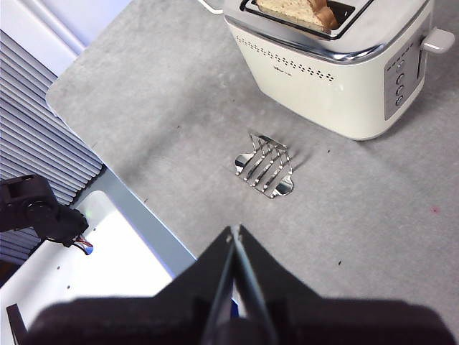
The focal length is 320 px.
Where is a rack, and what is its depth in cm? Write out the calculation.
Pixel: (265, 167)
Edge pixels: (255, 189), (281, 144)
Size in the image = √((281 - 255)² + (189 - 144)²) = 52 px
Physical size ≈ 8.5 cm
Distance from the camera = focal length · physical size / size in the image = 320 · 8.5 / 52 = 52.3 cm
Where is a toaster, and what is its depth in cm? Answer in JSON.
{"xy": [337, 80], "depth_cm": 36.3}
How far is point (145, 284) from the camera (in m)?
0.51
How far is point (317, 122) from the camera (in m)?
0.49
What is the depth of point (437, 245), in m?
0.38
